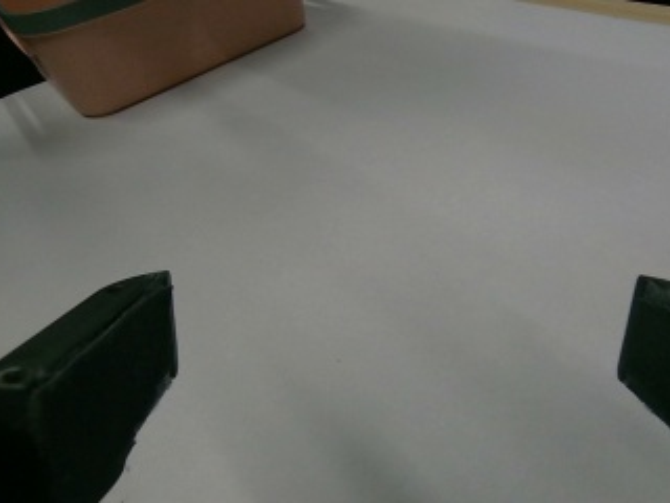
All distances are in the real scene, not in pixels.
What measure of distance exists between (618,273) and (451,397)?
9.6 centimetres

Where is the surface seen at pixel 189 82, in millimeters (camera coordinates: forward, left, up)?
(434, 137, 159)

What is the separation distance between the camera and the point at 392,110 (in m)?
0.331

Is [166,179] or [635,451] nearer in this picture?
[635,451]

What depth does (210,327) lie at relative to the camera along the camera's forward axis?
8.62 inches

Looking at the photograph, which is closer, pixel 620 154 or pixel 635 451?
pixel 635 451

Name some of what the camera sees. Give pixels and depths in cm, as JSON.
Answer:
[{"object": "orange bin", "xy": [158, 53], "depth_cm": 40.2}]

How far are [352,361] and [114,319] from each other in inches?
5.10

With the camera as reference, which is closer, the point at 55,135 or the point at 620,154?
the point at 620,154

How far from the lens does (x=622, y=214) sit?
8.64 inches

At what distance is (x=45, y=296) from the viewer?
10.16 inches

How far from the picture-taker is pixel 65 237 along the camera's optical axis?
0.294 metres

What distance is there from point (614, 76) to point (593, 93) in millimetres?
29

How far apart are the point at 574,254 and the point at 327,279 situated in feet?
0.385

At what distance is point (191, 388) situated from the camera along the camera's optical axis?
197mm

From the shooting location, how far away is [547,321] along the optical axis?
0.610 feet

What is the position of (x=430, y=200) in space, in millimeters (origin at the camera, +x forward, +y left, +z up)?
(254, -54, 29)

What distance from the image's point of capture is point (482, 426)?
16.2cm
